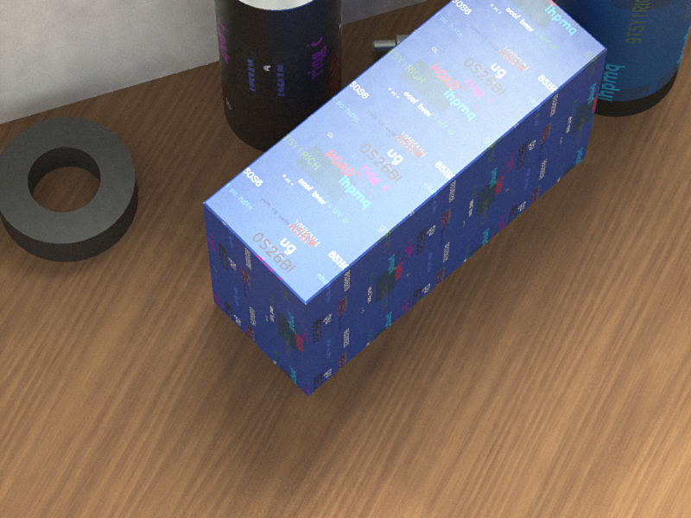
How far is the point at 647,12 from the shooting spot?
3.293 ft

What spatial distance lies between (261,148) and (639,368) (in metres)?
0.193

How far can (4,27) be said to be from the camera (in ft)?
3.327

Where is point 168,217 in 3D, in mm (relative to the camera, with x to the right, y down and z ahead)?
(-78, -18, 1065)

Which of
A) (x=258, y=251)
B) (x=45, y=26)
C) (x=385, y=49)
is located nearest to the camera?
(x=258, y=251)

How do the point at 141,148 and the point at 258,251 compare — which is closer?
the point at 258,251

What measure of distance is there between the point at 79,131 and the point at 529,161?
0.657 feet

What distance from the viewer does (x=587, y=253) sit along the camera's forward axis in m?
1.058

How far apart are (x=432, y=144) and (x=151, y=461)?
0.182 metres

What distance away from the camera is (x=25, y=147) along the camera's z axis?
1.058 metres

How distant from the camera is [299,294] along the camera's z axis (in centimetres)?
94.1

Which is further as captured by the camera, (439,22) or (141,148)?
(141,148)

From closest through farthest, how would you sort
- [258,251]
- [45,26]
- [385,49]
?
[258,251]
[45,26]
[385,49]

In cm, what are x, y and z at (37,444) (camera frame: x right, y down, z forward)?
(-13.0, 7.9, 102.0)

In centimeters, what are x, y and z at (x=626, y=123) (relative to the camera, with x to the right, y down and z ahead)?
(12.7, -6.1, 108.6)

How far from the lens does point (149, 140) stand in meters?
1.081

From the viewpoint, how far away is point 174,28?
3.478ft

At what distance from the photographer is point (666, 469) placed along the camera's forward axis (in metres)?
1.016

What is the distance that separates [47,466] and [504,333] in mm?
204

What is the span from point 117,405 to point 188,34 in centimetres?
17.0

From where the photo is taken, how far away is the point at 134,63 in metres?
1.076

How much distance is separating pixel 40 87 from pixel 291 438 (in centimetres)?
19.5

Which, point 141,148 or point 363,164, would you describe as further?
point 141,148
